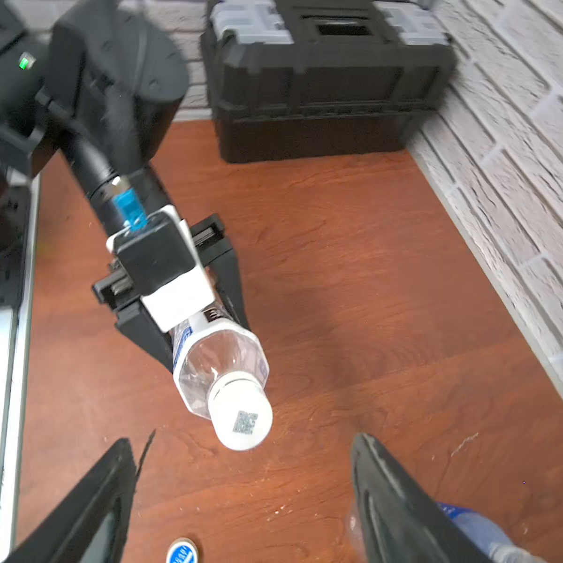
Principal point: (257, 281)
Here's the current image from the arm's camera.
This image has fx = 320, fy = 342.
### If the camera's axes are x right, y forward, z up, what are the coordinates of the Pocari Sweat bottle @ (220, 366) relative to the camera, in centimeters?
[-1.4, 16.8, -4.5]

